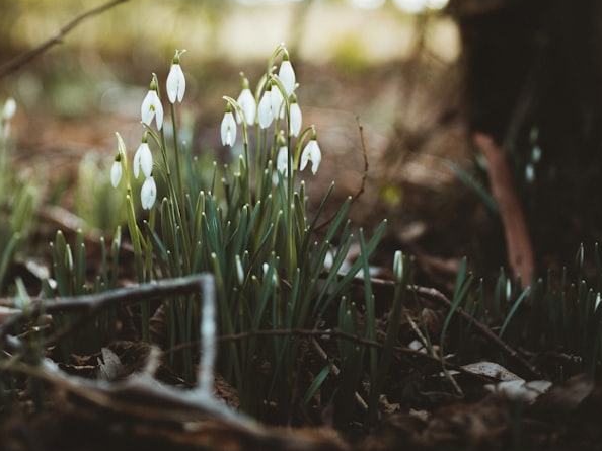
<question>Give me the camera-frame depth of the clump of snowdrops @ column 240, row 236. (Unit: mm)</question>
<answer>399</answer>
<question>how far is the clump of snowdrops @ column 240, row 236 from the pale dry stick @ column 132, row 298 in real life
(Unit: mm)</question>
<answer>66</answer>
